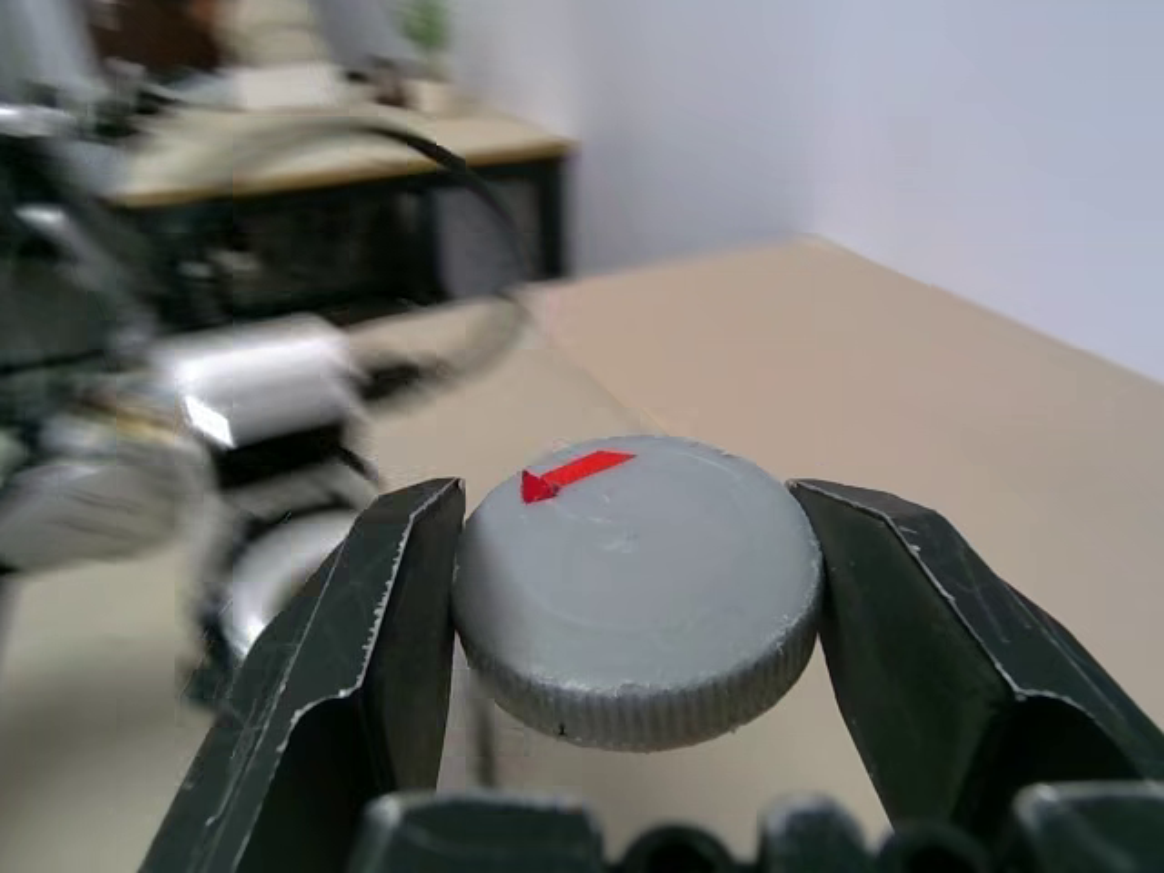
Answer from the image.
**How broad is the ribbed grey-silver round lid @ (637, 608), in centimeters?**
4 centimeters

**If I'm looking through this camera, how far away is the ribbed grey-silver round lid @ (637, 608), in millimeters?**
83 millimeters

